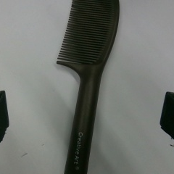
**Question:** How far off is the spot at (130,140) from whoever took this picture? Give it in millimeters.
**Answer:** ~153 mm.

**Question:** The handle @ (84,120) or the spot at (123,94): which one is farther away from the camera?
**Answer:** The spot at (123,94).

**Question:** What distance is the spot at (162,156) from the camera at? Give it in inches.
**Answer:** ~6.0 in.

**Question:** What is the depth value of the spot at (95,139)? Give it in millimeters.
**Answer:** ~150 mm.

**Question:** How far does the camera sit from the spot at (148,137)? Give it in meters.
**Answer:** ~0.155 m.

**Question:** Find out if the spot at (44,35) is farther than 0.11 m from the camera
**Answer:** Yep.

